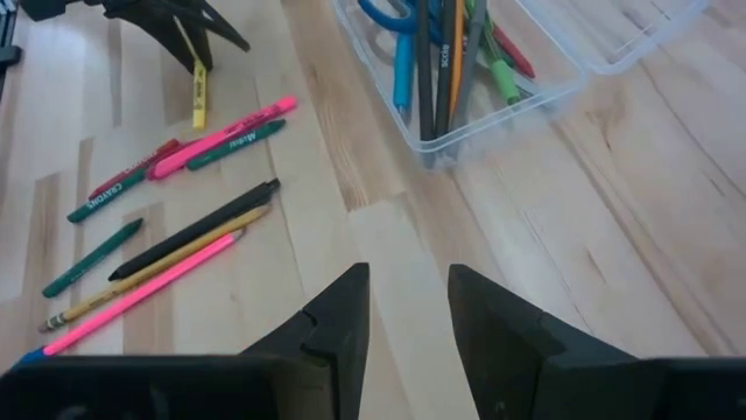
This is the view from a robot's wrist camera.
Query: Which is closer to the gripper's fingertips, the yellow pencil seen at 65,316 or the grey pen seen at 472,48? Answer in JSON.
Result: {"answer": "grey pen"}
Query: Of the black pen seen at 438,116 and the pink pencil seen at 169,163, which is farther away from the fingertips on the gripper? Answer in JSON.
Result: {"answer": "pink pencil"}
